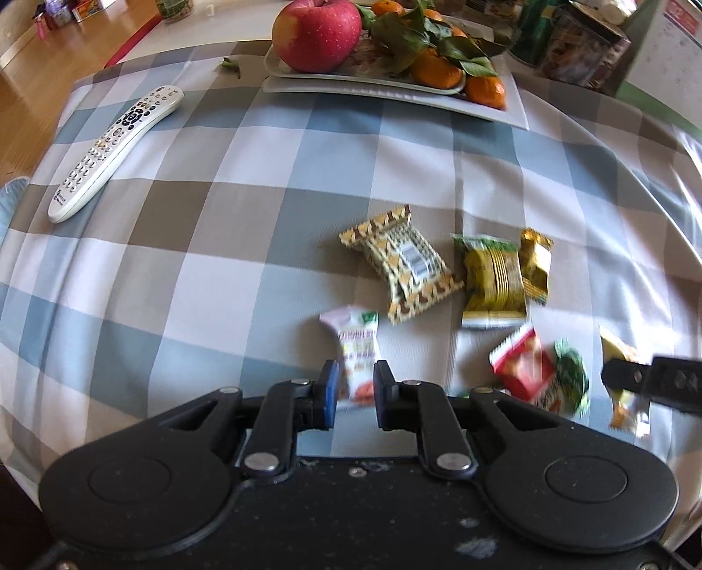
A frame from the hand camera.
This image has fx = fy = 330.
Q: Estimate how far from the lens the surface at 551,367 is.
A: 196 mm
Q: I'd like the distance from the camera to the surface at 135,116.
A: 241 mm
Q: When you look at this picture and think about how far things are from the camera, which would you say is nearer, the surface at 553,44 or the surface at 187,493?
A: the surface at 187,493
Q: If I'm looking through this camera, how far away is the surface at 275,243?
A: 227 mm
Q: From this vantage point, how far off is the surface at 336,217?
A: 235 mm
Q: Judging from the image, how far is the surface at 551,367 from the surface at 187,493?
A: 224 mm
